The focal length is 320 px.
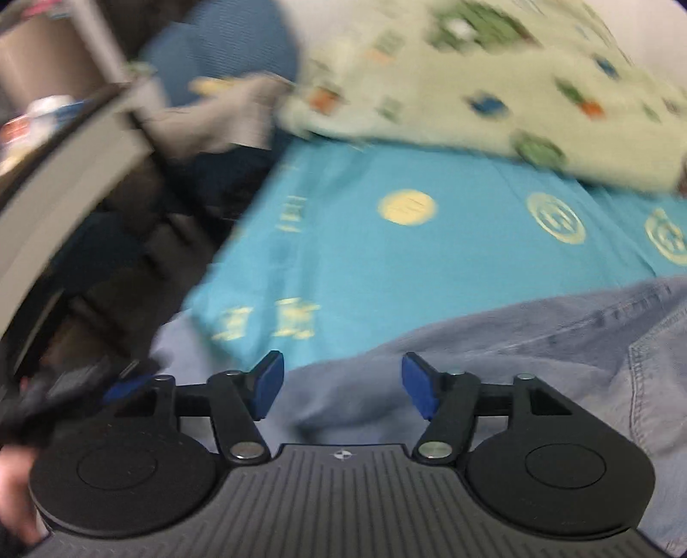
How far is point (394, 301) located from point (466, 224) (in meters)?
0.13

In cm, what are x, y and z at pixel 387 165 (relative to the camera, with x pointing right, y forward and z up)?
(6.6, 46.7, 17.7)

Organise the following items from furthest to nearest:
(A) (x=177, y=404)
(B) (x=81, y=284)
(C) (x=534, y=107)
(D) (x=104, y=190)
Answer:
1. (B) (x=81, y=284)
2. (D) (x=104, y=190)
3. (C) (x=534, y=107)
4. (A) (x=177, y=404)

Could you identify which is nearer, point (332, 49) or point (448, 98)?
point (448, 98)

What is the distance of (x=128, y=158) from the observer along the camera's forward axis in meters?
0.57

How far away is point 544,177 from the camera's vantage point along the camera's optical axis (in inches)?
13.68

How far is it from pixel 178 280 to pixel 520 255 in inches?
50.45

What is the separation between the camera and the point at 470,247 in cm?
31.9

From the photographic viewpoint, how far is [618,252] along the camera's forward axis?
0.26 m

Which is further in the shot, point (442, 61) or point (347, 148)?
point (347, 148)

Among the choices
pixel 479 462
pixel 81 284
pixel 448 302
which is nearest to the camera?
pixel 479 462

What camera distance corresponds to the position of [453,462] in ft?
0.18

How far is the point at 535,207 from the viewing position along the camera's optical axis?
0.32m

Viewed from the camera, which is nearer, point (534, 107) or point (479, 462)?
point (479, 462)

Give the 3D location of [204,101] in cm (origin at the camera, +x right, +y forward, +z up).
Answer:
(-53.8, 100.5, 69.1)

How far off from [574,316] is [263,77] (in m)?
1.02

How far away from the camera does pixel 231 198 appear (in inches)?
36.14

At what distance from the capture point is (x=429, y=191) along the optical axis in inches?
15.61

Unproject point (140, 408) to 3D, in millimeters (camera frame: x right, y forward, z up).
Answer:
(-57, 71, -36)

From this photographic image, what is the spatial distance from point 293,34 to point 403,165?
2.870 ft

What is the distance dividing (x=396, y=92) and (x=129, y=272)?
1.65 meters

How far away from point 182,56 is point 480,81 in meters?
1.19

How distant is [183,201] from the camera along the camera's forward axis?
749mm
